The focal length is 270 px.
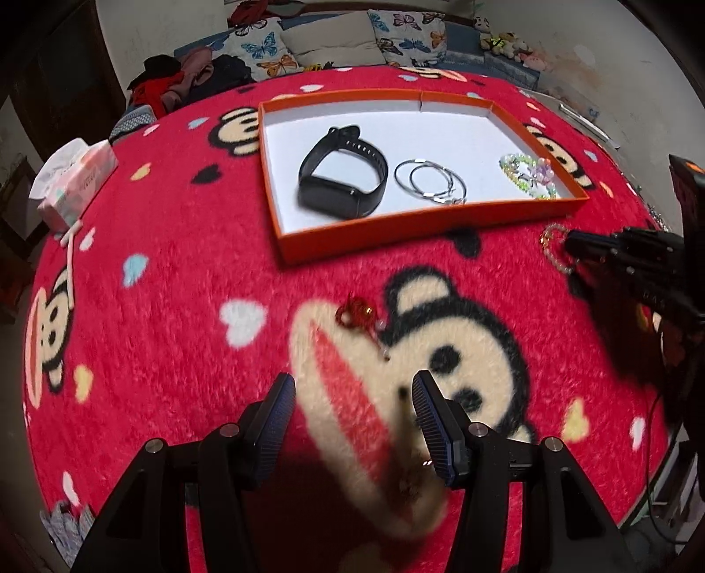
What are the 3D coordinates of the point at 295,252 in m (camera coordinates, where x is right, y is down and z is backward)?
(-0.033, -0.031, -0.153)

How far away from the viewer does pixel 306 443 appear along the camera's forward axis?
0.413 feet

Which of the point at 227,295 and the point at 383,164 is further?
the point at 383,164

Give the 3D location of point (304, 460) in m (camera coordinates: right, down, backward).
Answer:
(-0.025, 0.080, -0.122)

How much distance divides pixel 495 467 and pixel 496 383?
0.309 ft

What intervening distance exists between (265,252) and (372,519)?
0.570 feet

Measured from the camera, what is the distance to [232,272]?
0.17 m

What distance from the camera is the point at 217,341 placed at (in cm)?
14.6

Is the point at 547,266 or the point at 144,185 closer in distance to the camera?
the point at 547,266

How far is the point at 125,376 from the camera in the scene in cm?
13.3

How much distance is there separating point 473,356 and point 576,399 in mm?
94

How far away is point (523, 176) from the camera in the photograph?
22.4 cm

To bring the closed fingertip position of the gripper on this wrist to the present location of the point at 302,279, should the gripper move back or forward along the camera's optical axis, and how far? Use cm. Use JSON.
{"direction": "forward", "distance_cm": 3.3}

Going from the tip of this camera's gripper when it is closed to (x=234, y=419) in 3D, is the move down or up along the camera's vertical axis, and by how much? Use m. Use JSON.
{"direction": "down", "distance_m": 0.027}

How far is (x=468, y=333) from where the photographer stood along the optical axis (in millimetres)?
152

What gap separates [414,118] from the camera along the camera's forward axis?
0.25m

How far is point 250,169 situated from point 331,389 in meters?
0.20

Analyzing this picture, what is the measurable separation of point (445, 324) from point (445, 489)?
9.6cm

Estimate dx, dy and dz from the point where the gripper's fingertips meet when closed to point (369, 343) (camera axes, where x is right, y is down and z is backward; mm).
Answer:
(10, -14, -18)

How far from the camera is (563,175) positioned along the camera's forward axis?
0.21 meters

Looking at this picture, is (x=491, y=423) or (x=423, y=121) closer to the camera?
(x=491, y=423)

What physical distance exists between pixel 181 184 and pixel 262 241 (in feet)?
0.43

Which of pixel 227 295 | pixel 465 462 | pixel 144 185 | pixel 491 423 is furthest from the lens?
pixel 144 185

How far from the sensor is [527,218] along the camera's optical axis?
0.19 metres

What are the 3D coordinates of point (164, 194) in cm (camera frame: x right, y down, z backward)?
(-18.4, -11.0, -20.1)

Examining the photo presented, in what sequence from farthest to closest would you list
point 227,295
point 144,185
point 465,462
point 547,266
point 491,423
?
1. point 144,185
2. point 547,266
3. point 227,295
4. point 491,423
5. point 465,462

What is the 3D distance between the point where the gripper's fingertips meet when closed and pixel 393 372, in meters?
0.03
